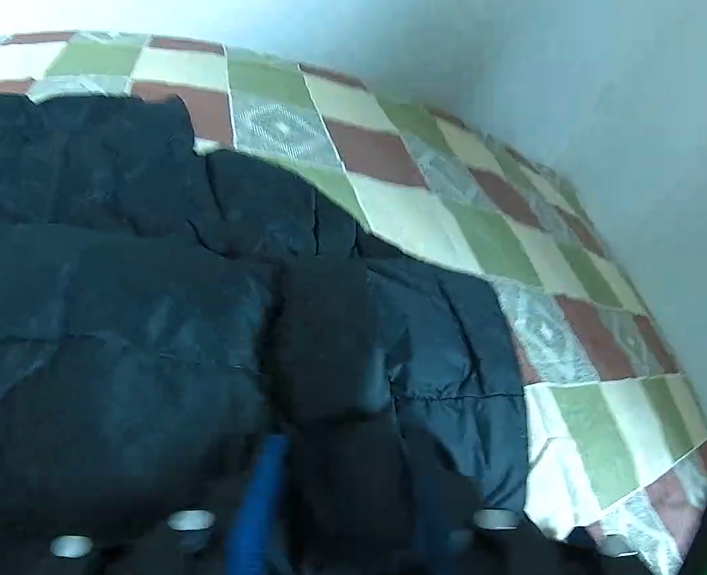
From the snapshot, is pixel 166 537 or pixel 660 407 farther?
pixel 660 407

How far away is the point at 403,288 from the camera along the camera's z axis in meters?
0.21

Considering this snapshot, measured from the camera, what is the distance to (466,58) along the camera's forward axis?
23.05 inches

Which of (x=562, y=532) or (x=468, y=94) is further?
(x=468, y=94)

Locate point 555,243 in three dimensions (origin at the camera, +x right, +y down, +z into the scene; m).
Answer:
(0.259, -0.063, 0.485)

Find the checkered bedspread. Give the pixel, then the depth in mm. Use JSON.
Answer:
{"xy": [479, 212], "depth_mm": 418}

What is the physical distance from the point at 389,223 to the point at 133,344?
0.22m

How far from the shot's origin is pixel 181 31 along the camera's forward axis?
43.9 cm

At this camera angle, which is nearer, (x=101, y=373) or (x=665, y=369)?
(x=101, y=373)

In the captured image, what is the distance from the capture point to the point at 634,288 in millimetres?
593

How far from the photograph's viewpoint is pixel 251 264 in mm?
190

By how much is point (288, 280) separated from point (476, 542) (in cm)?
14.3

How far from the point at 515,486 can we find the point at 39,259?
10.15 inches

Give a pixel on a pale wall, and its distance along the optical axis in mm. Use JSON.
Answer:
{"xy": [612, 46], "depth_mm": 592}

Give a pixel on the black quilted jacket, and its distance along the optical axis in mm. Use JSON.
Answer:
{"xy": [34, 338], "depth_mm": 122}

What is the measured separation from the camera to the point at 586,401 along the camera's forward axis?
0.29 meters

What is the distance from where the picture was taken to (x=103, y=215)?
6.93 inches

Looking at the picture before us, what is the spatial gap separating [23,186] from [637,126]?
3.007ft

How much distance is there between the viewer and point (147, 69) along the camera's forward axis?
340mm

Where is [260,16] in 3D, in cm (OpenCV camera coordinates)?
(-12.1, -37.4, 46.2)
